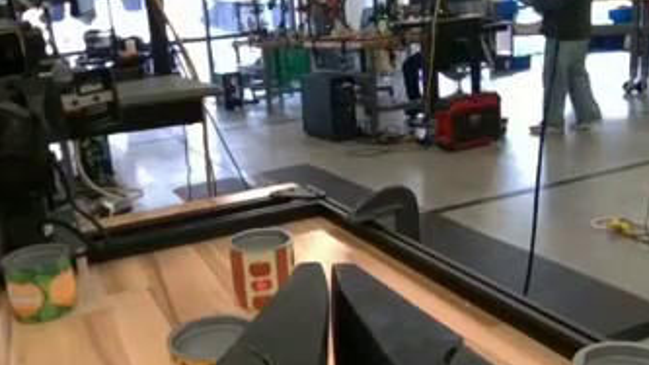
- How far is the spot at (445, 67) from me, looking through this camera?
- 476 cm
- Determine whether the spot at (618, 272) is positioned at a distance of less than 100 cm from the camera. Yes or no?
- no
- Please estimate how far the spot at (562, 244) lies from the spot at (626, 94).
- 286 cm
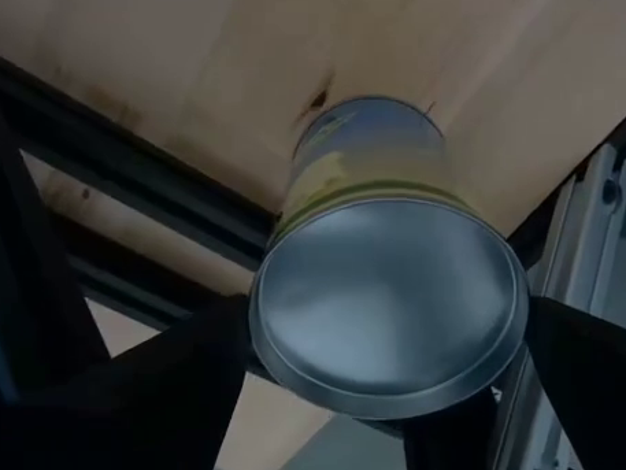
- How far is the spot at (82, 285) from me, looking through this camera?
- 22 cm
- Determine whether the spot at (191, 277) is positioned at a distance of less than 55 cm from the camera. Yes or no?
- yes
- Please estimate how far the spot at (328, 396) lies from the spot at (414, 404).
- 2 cm
